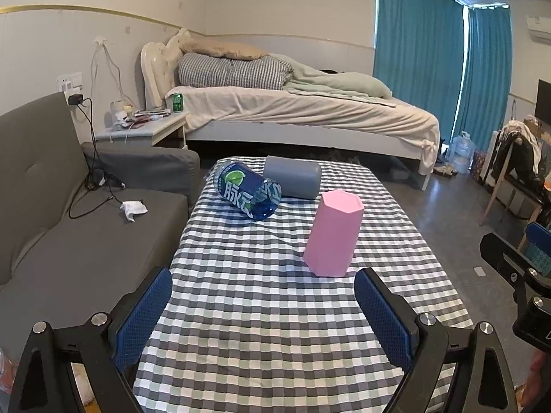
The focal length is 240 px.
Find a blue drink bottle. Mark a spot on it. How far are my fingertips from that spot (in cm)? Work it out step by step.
Where the fingertips would meet: pixel (262, 265), depth ≈ 13.1 cm
Blue drink bottle: pixel (247, 189), depth ≈ 35.4 cm
Forward = object depth - fingertip depth = 35.4 - 13.1 = 22.3 cm
Right of the fingertips ≈ -2.2 cm
Down from the fingertips ≈ -5.4 cm
Distance = √(forward² + right² + down²) = √(22.3² + (-2.2)² + (-5.4)²) = 23.0 cm
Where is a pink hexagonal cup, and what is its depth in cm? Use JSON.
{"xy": [333, 232], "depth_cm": 25.9}
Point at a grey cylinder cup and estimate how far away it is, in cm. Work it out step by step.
Location: (292, 176)
Edge pixels: (289, 197), (294, 159)
Size in pixels = √((294 - 289)² + (197 - 159)²) = 38 px
Actual size ≈ 6.9 cm
Distance = focal length × actual size / size in pixels = 240 × 6.9 / 38 = 43.6 cm
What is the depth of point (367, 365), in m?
0.18
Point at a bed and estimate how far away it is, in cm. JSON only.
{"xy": [310, 112], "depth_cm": 142.6}
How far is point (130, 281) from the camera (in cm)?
49.4
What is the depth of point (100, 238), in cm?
59.8
